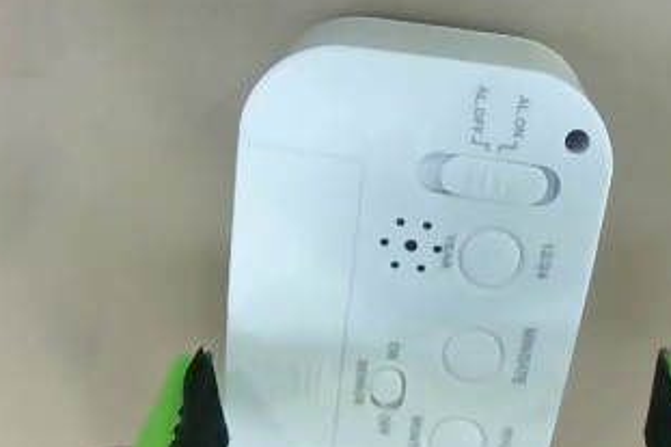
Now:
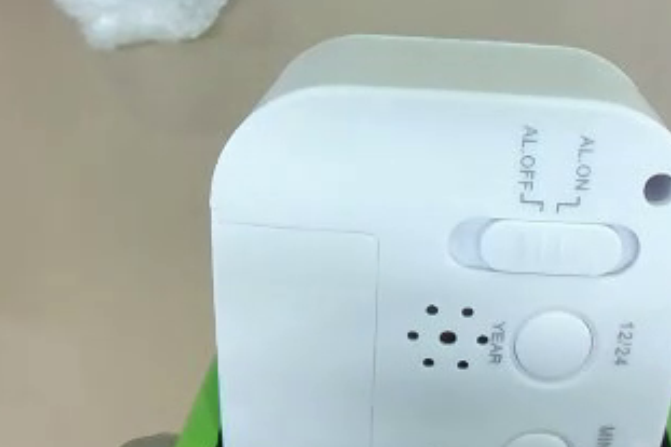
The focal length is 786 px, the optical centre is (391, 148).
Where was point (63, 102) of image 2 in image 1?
out of view
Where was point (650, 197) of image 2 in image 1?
moved
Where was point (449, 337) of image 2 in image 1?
moved
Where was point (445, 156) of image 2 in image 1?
moved
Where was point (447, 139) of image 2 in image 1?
moved
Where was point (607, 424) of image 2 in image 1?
moved
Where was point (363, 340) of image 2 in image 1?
moved
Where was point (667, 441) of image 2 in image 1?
on the gripper
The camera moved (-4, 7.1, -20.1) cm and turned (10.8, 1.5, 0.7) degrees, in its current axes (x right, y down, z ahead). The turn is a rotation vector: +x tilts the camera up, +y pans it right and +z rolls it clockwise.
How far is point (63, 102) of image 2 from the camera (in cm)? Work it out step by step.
Same point in image 1: out of view, so can't triangulate
Estimated depth ≈ 39.6 cm
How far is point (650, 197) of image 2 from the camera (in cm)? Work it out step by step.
Same point in image 1: it moved, so can't triangulate
Estimated depth ≈ 9.4 cm
